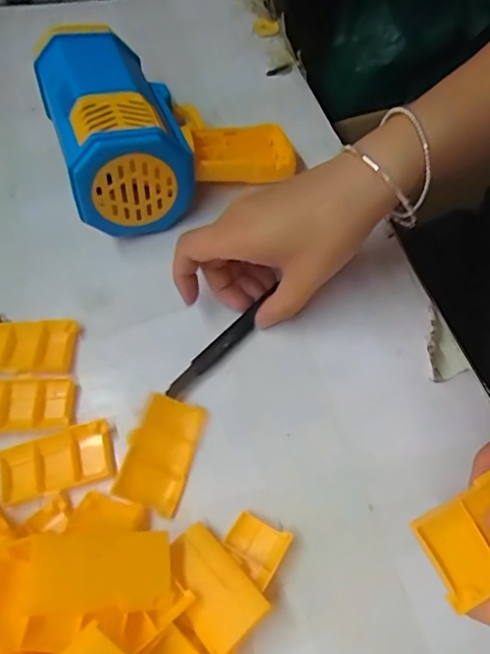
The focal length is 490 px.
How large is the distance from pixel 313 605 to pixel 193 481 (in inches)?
3.76

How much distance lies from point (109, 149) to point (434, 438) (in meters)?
0.26

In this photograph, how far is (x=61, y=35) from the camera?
39.1 centimetres

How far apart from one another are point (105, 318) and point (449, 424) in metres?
0.24

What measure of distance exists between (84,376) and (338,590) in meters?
0.20

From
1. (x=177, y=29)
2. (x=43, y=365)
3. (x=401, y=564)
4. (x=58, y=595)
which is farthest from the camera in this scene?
(x=177, y=29)

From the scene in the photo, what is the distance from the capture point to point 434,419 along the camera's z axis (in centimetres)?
28.6

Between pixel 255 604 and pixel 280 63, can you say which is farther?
pixel 280 63

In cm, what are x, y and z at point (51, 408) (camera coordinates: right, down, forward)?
(-12.1, 5.3, 31.9)

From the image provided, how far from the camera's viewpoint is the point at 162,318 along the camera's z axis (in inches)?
13.73

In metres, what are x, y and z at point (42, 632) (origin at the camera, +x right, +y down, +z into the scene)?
(-0.088, 0.133, 0.210)

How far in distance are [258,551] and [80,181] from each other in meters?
0.25

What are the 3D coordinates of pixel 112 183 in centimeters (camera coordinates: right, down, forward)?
(-8.3, -9.0, 33.6)

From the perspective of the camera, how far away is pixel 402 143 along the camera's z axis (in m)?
0.27

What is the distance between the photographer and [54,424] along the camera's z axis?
0.31m

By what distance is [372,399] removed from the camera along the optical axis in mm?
299

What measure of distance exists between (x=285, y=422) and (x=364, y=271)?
0.12 m

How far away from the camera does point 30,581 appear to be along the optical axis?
21.9 cm

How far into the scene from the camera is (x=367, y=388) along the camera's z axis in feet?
0.99

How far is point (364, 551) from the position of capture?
9.79 inches

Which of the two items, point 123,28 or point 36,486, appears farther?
point 123,28

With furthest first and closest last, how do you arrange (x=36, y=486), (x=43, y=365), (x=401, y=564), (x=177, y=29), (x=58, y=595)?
(x=177, y=29), (x=43, y=365), (x=36, y=486), (x=401, y=564), (x=58, y=595)

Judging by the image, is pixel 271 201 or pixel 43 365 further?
pixel 43 365
